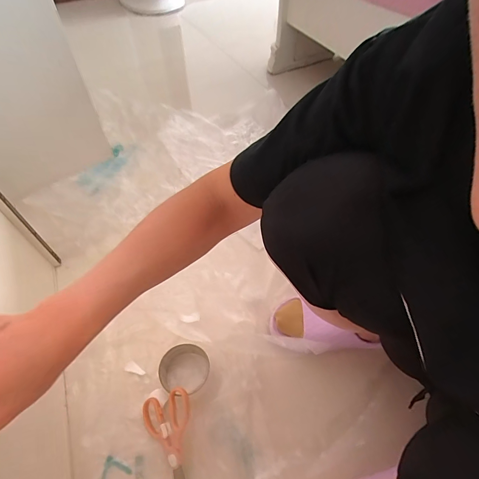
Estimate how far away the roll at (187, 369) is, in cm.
50.1
